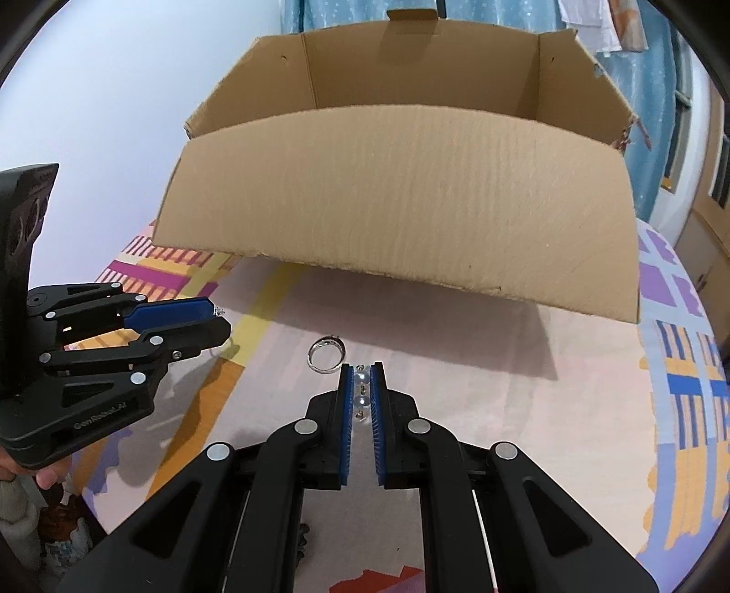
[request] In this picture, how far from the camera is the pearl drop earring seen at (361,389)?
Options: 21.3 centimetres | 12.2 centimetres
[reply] 12.2 centimetres
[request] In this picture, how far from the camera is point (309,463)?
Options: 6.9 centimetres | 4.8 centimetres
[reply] 6.9 centimetres
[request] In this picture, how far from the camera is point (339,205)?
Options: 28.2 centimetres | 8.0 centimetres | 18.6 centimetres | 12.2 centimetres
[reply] 12.2 centimetres
